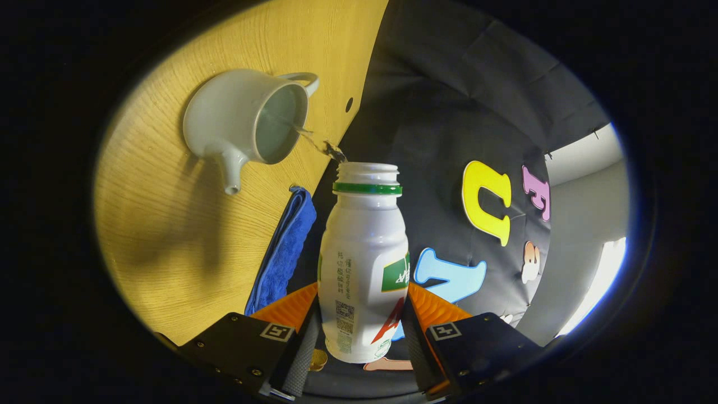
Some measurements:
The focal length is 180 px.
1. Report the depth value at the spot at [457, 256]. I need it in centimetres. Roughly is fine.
46 centimetres
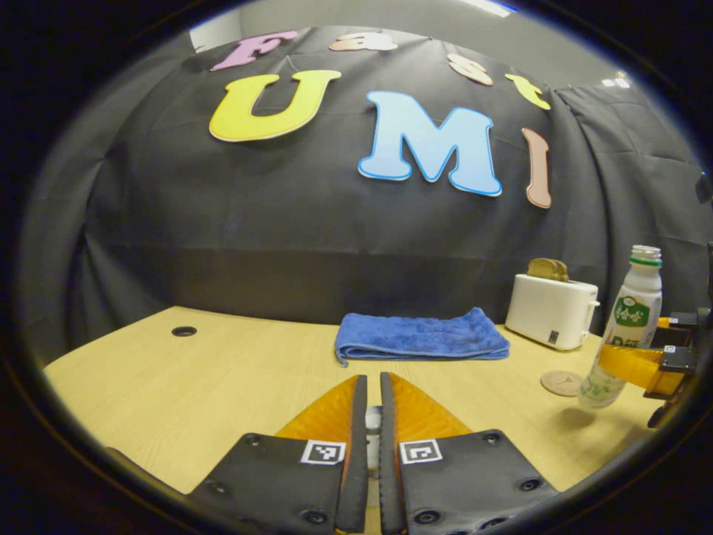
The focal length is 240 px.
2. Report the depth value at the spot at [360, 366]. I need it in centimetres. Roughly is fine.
36 centimetres
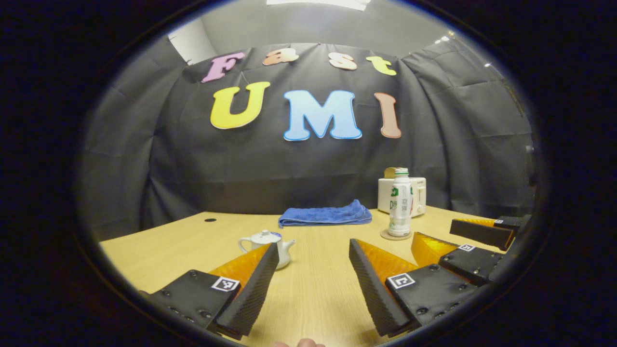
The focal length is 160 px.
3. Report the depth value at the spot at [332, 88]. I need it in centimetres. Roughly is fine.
71 centimetres
